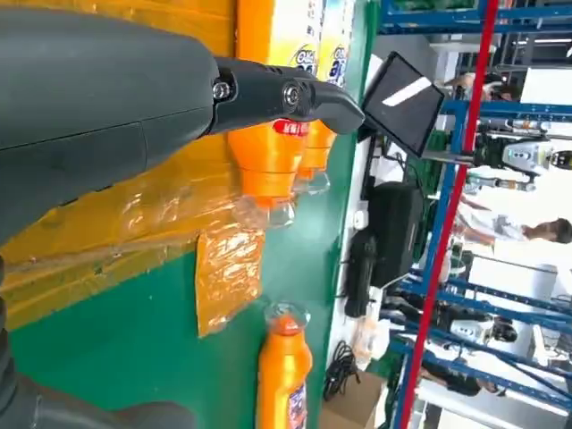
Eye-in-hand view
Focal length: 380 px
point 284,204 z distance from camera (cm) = 39.2
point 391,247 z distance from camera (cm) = 94.3
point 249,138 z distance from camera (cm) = 35.4
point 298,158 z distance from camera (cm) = 37.4
